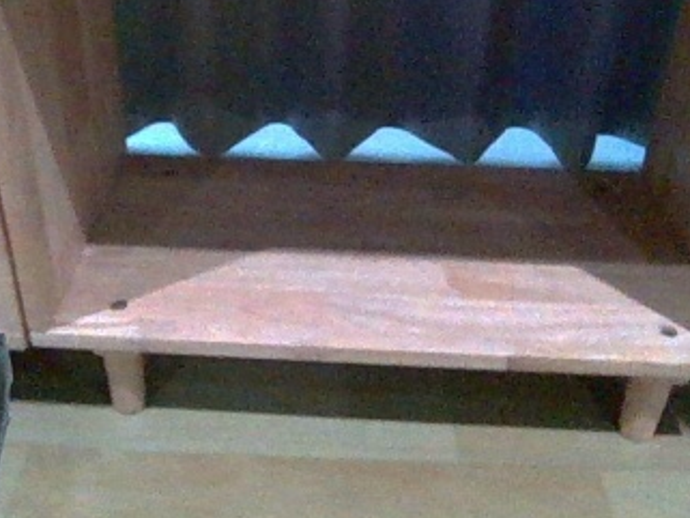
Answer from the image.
- Check if pixel (465, 104) is closer to camera than pixel (65, 216). (yes/no)
- no
- Check if pixel (97, 510) is closer to camera than pixel (235, 35). (yes/no)
- yes
- Tell me the distance from the viewpoint to pixel (196, 259).
- ~0.784 meters
- Estimate how far pixel (226, 344) lies from pixel (235, 35) in the physical scene.
- ~0.338 meters
- Based on this photo, what's the distance between pixel (465, 104) and pixel (196, 259)?
- ~0.336 meters
- Estimate the camera's range to pixel (226, 344).
- ~0.705 meters
